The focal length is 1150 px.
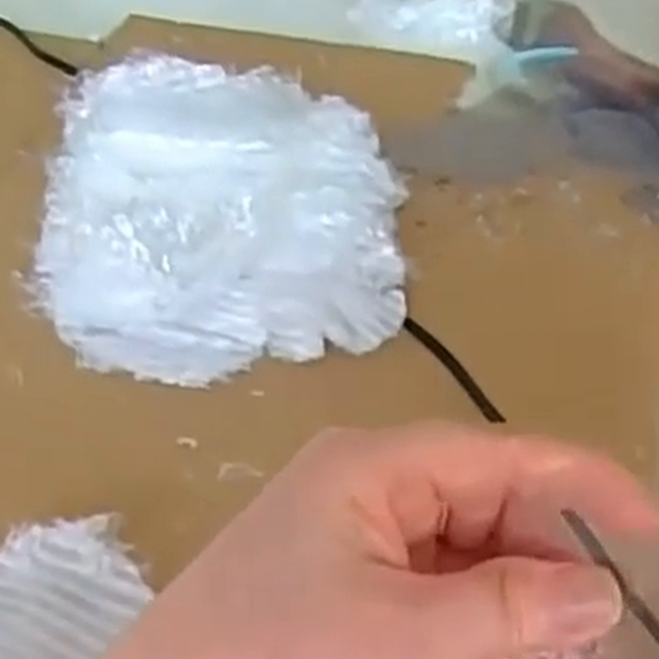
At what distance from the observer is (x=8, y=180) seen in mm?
600

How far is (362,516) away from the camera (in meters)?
0.258

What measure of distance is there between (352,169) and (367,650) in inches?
13.27

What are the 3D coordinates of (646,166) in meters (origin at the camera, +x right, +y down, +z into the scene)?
(0.175, -0.090, 0.636)

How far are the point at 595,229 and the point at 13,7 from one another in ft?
1.898

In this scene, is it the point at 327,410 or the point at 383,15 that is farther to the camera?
the point at 383,15

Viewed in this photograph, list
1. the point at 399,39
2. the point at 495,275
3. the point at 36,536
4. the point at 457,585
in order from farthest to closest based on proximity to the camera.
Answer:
1. the point at 399,39
2. the point at 495,275
3. the point at 36,536
4. the point at 457,585

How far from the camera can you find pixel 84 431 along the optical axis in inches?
18.57

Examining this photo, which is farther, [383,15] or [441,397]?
[383,15]

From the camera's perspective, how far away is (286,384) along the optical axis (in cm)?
49.5

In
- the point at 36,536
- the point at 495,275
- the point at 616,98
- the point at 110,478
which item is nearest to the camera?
the point at 36,536

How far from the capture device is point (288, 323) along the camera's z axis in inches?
19.68

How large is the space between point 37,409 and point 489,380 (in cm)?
19.9

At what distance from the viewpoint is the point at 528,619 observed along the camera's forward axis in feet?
0.836

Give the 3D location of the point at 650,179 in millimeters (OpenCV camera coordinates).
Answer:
(174, -81, 626)

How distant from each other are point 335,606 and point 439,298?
1.081 feet

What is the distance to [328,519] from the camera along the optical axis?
253 mm

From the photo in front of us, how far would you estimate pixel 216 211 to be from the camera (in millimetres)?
510

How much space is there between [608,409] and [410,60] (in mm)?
322

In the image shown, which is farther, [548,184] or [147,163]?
[548,184]

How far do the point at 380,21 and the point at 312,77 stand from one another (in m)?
0.085

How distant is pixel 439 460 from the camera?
10.34 inches

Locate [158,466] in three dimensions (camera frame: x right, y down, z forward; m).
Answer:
(-0.069, 0.055, 0.461)
